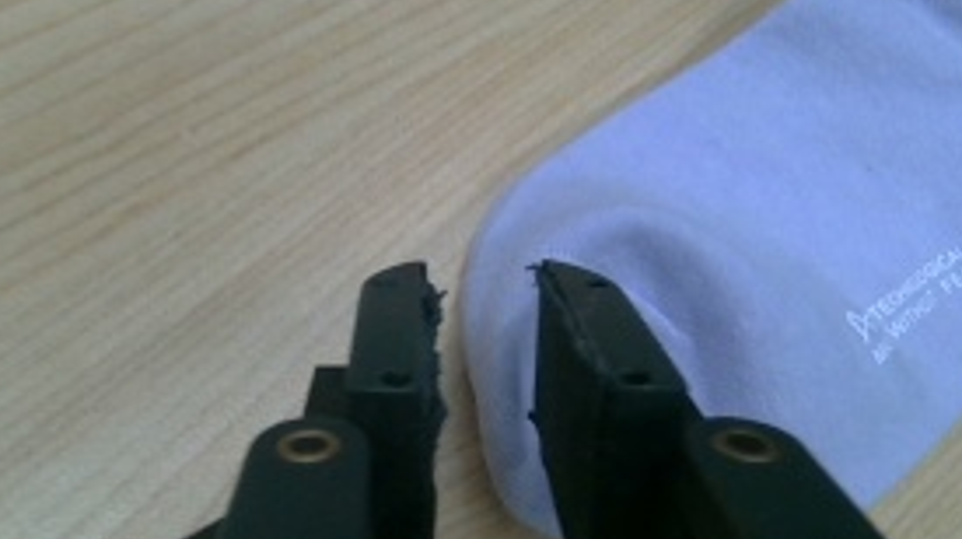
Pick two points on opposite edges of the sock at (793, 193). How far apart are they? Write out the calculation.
Real size ≈ 8.5 cm
Endpoints: (700, 67), (959, 416)
Size in the image = √((959 - 700)² + (416 - 67)²) = 435 px
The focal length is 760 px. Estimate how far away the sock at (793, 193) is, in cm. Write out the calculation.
Distance = focal length × real size / size in the image = 760 × 8.5 / 435 = 14.9 cm
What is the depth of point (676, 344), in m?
0.120
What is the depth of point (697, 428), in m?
0.071
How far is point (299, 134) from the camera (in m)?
0.147
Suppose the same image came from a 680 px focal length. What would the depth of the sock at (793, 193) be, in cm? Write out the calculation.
Distance = focal length × real size / size in the image = 680 × 8.5 / 435 = 13.3 cm
